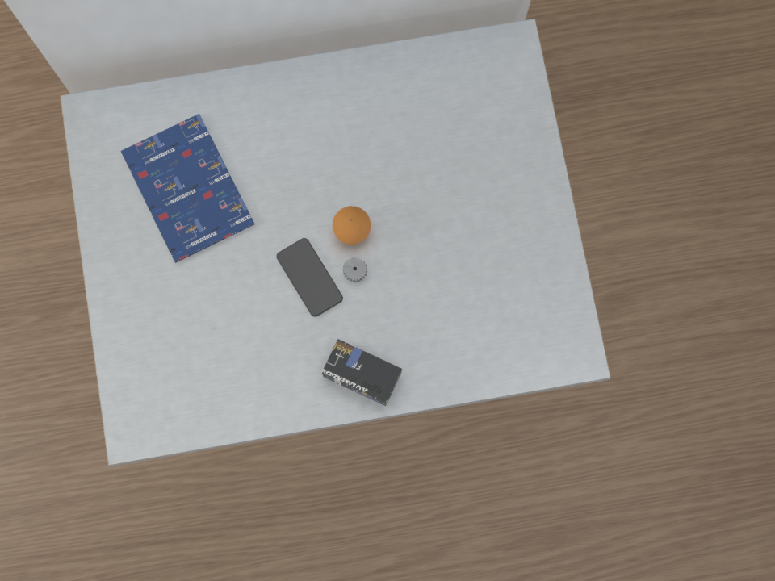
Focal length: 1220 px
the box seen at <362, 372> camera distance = 222 cm
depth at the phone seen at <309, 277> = 232 cm
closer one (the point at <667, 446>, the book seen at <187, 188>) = the book seen at <187, 188>
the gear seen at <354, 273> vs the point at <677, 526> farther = the point at <677, 526>
